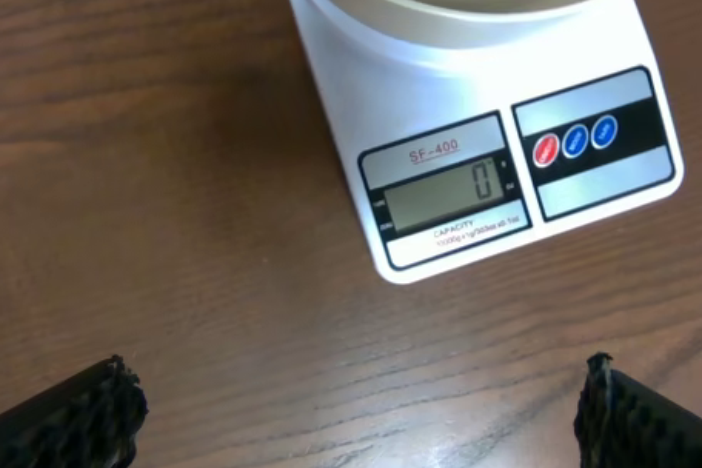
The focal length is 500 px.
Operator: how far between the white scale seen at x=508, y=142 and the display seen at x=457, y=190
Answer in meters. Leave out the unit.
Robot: 0.031
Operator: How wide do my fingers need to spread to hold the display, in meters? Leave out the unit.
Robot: 0.019
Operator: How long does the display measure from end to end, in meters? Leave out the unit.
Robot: 0.051
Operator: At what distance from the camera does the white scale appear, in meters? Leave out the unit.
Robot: 0.224
